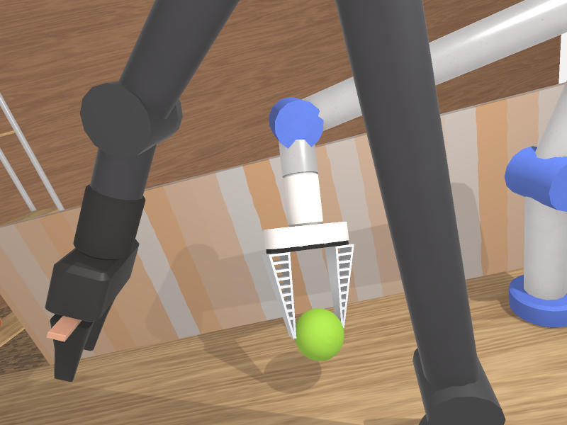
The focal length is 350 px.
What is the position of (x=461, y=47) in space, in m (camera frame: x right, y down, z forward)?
(0.192, -0.178, 0.378)

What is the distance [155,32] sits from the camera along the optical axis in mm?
233

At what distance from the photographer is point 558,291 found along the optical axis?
1.482 ft

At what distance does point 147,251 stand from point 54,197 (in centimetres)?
64.6

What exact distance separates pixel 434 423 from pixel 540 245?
27.7cm

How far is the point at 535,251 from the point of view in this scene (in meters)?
0.44

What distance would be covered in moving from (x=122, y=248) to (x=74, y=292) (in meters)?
0.05

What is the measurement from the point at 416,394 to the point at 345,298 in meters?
0.14

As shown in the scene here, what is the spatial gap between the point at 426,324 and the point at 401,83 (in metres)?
0.18

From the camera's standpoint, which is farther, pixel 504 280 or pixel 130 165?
pixel 504 280

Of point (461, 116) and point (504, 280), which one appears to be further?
point (461, 116)

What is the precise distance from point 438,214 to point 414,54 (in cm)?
9.7

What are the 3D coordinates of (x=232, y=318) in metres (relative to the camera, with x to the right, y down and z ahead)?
(-0.151, 0.315, 1.042)

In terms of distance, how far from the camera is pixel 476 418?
27.9cm

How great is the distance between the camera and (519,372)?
417mm

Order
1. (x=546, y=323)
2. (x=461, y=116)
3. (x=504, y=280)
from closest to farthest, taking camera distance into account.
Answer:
(x=546, y=323), (x=504, y=280), (x=461, y=116)

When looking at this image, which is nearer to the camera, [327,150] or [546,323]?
[546,323]

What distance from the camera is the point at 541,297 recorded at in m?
0.46

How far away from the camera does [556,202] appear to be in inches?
15.29

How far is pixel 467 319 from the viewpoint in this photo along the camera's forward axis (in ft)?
0.85

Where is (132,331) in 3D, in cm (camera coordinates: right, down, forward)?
(-45.8, 36.0, 106.2)

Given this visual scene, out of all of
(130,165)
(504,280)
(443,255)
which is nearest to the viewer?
(443,255)

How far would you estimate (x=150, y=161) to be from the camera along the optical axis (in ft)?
1.02
